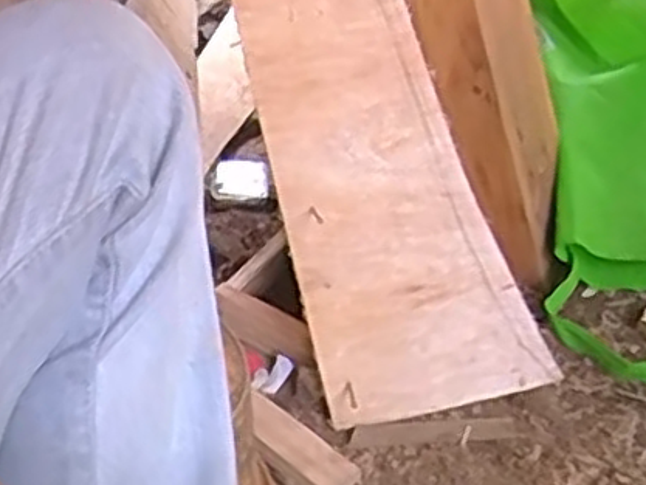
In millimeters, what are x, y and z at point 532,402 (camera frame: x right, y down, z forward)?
(178, 135, 819)

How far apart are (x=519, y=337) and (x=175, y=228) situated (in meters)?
0.43

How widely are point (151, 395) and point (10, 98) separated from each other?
0.14 metres

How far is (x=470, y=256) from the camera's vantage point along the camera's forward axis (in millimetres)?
733

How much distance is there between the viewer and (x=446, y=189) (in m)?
0.71

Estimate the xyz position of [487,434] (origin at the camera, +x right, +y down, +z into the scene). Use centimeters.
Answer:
(13.4, 15.7, 78.7)

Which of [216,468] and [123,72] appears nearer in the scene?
[123,72]

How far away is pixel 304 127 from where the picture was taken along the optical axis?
0.68 m

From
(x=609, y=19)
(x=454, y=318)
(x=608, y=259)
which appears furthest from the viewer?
(x=609, y=19)

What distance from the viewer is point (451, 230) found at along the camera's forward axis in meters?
0.72

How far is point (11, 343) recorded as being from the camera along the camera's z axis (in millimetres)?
351

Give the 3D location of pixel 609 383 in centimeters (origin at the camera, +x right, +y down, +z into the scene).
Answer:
(25.0, 12.3, 84.3)

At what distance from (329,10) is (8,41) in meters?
0.31

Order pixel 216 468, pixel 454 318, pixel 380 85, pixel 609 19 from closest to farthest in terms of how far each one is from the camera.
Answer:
pixel 216 468 < pixel 380 85 < pixel 454 318 < pixel 609 19

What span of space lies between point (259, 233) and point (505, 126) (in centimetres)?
30.6

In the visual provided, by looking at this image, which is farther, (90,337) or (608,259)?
(608,259)

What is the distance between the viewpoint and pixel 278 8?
652 millimetres

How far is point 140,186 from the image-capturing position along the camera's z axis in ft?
1.27

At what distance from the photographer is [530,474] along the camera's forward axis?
29.44 inches

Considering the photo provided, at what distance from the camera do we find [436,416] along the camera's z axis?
79.4 centimetres

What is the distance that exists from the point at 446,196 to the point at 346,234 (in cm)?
8.1

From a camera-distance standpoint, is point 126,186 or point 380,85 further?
point 380,85

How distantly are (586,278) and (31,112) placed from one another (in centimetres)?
69.8
